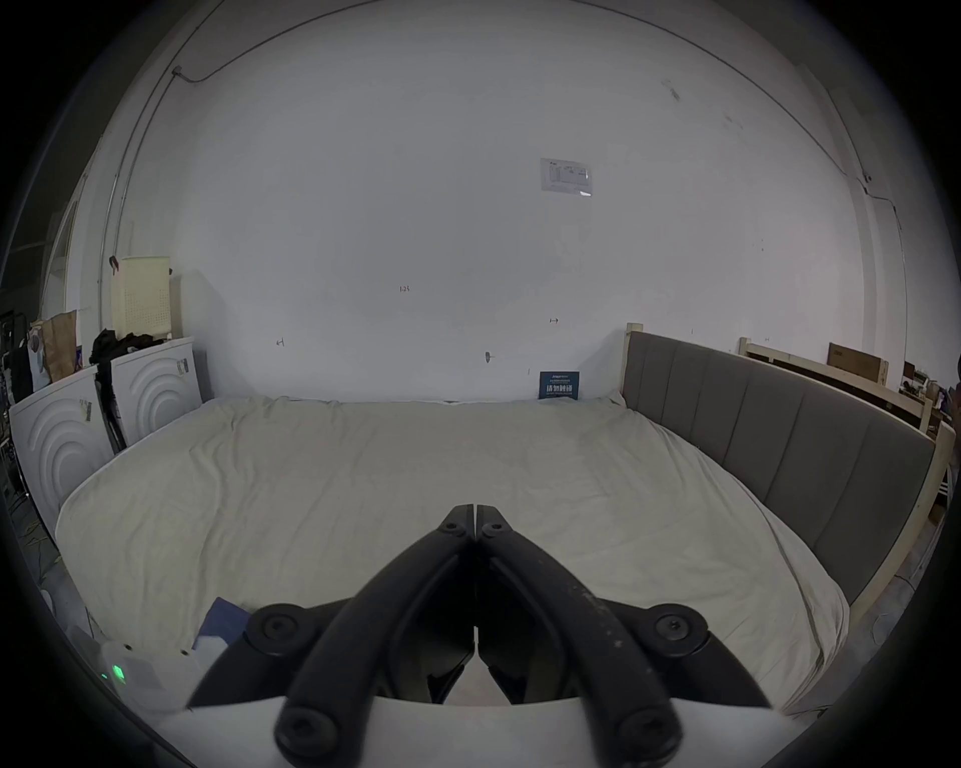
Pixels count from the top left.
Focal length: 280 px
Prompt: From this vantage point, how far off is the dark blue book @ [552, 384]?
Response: approx. 119.0 centimetres

